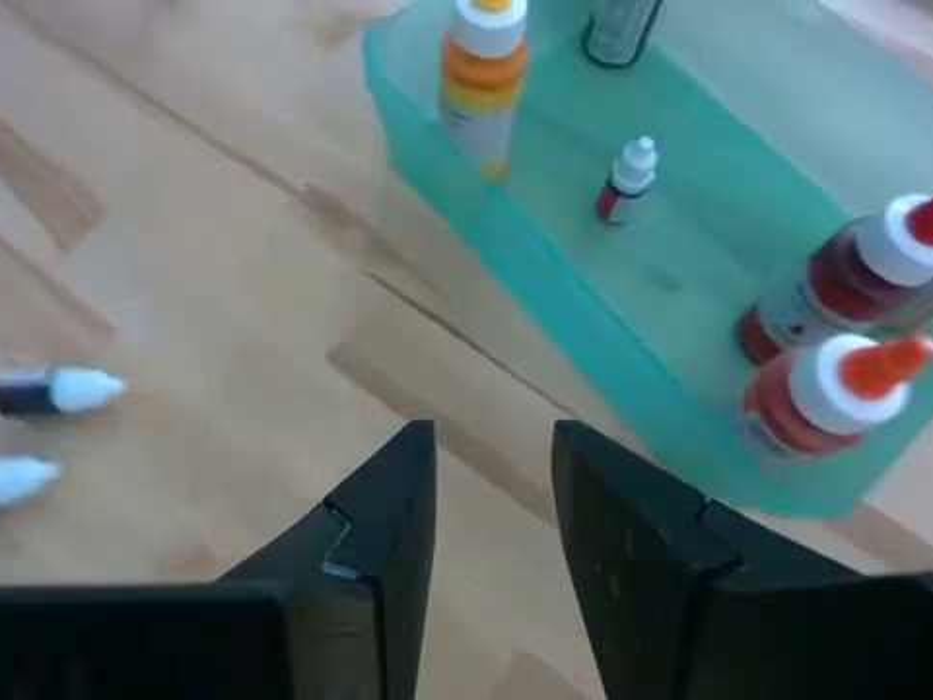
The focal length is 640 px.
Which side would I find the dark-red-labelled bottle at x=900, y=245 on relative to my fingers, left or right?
right
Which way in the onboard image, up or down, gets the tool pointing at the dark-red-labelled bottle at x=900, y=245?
up
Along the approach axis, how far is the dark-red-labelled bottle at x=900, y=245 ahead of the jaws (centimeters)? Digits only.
10.2
